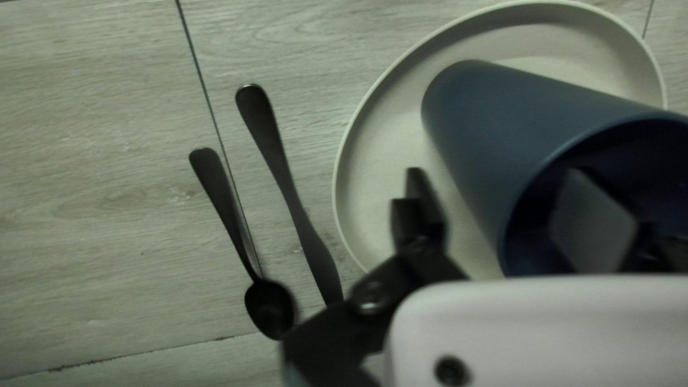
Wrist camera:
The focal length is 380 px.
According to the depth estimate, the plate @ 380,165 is 29.7 cm from the camera.
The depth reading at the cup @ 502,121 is 17.2 cm.
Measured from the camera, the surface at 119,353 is 37.5 cm away.
